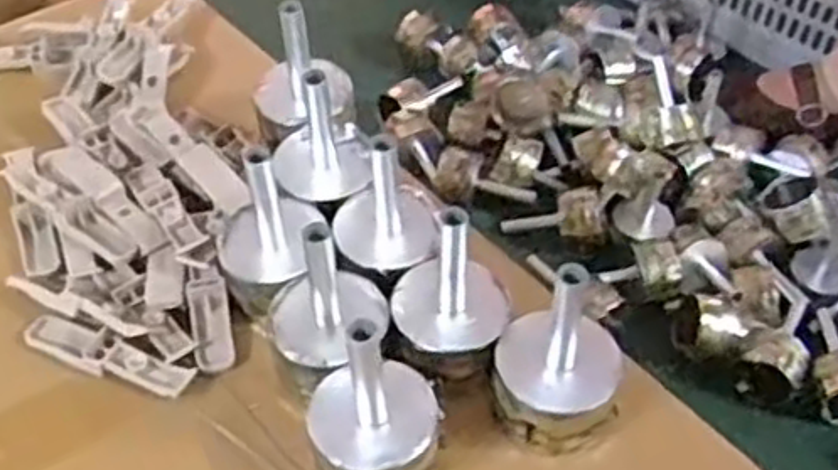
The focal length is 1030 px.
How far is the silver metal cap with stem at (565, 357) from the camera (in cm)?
50.0
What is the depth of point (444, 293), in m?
0.492
